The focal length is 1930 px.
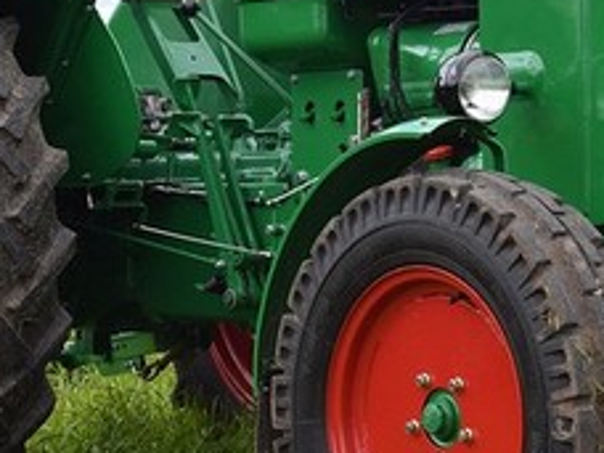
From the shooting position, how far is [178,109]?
4.98 meters

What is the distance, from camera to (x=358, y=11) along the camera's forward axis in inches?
175

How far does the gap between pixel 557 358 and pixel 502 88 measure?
0.71 metres

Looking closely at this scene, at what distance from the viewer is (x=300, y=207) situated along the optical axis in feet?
13.2

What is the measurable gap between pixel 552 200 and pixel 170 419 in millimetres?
2614

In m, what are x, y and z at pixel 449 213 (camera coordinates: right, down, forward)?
(0.28, -0.02, 3.61)

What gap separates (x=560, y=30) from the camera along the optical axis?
12.9 feet

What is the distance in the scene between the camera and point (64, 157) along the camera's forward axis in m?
4.38

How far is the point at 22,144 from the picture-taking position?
4341mm

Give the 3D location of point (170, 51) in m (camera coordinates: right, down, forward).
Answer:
(-0.35, -0.46, 5.14)

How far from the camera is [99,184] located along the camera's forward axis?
4.86m

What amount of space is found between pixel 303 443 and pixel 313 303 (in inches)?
11.0

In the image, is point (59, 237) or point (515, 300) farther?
point (59, 237)

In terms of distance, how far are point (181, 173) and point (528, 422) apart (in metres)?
1.74

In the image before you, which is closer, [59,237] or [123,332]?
[59,237]

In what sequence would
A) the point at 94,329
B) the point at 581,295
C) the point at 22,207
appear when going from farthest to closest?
the point at 94,329, the point at 22,207, the point at 581,295

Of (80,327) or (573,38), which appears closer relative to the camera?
(573,38)

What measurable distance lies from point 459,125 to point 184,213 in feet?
3.85

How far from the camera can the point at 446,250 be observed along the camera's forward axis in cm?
359

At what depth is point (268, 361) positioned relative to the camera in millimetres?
4130

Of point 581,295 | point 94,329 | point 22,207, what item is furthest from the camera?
point 94,329

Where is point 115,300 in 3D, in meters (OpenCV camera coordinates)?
(-0.48, 0.19, 5.05)

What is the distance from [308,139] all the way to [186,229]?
1.52 ft
